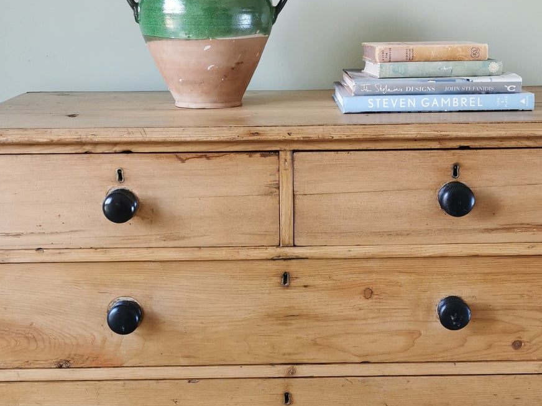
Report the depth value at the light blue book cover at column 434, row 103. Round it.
Estimated at 195 cm.
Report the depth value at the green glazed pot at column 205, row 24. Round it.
Estimated at 196 cm.
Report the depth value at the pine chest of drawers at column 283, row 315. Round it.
Estimated at 194 cm.
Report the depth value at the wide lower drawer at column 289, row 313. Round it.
Estimated at 194 cm.
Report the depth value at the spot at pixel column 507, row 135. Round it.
Estimated at 187 cm.
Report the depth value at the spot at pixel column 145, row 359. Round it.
Estimated at 196 cm.
